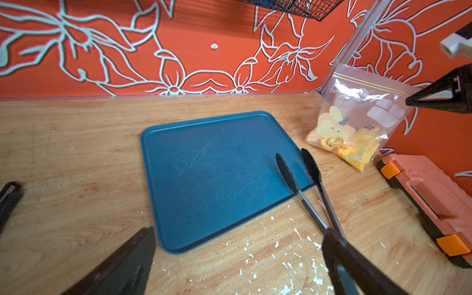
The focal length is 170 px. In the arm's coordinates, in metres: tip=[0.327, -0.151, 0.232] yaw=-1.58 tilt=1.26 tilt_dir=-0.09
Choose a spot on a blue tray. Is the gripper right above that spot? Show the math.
Blue tray: at (215, 180)
Where the gripper would land: (204, 286)
Offset right in the picture ≈ 0.000 m
Offset up in the picture ≈ 0.162 m
Picture right, in the arm's axes = (cos(yaw), sin(yaw)) = (cos(-1.58), sin(-1.58)) = (-0.009, -1.000)
Picture up, in the arm's axes = (-sin(yaw), cos(yaw)) = (1.000, -0.009)
Move = offset right · picture right + offset up · picture up = 0.000 · (-0.009, -1.000) + 0.162 · (1.000, -0.009) = (0.162, -0.001) m
Goal = tip + move = (0.327, -0.151) + (0.162, -0.001) = (0.489, -0.152) m
Length of the move = √(0.162² + (-0.001)²) = 0.162 m
Lined up (within 0.02 m)? 0.162 ≥ 0.02, so no
